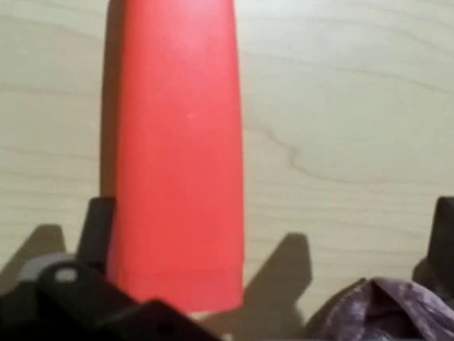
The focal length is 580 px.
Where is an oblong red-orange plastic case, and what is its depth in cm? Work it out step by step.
Pixel: (175, 263)
Edge pixels: (118, 126), (240, 131)
Apparent size = sqrt((240 - 118)^2 + (131 - 126)^2) = 122 px
Real size: about 3.8 cm
Depth = focal length * real size / apparent size = 580 * 3.8 / 122 = 18.1 cm
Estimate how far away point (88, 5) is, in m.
0.19
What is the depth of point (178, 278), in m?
0.17
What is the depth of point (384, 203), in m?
0.22
